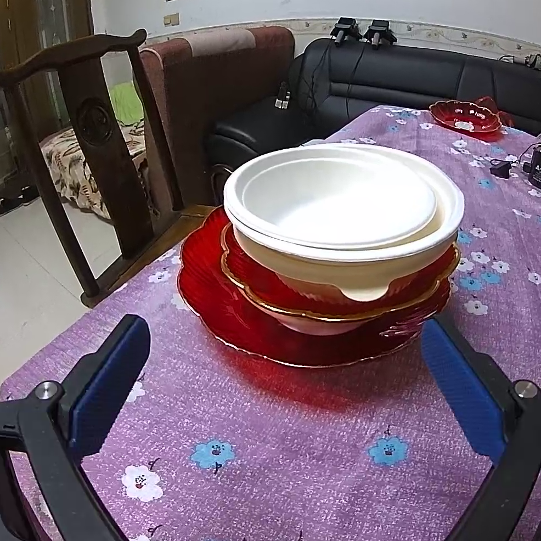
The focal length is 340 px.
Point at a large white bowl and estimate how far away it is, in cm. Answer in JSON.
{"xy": [315, 195], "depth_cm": 25.8}
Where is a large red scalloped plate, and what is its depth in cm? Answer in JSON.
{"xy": [218, 302], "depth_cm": 23.6}
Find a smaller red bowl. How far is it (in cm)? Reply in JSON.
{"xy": [471, 118], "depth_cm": 65.1}
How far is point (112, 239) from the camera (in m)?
1.685
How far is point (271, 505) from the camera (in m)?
0.130
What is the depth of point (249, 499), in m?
0.132
